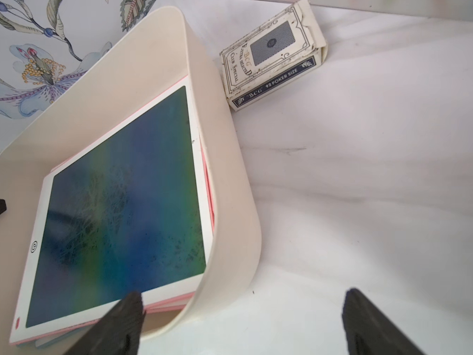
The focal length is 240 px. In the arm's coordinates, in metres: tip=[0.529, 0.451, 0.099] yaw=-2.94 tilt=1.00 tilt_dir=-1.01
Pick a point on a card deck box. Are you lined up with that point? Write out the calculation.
Card deck box: at (273, 56)
Where the gripper would land, going straight down: (297, 304)
Error right in the picture: about 0.003 m
Error up in the picture: about 0.189 m
Picture right, in the arm's axes = (cos(yaw), sin(yaw)) = (cos(-2.94), sin(-2.94)) = (-0.980, -0.200)
Picture up, in the arm's axes = (-sin(yaw), cos(yaw)) = (0.200, -0.980)
Move = error right * picture right + error up * picture up = 0.003 * (-0.980, -0.200) + 0.189 * (0.200, -0.980) = (0.035, -0.186) m
Target = tip + move = (0.529, 0.451) + (0.035, -0.186) = (0.564, 0.265) m
Length of the move = sqrt(0.035^2 + (-0.186)^2) = 0.189 m
Lined up (within 0.02 m)? 0.189 >= 0.02, so no
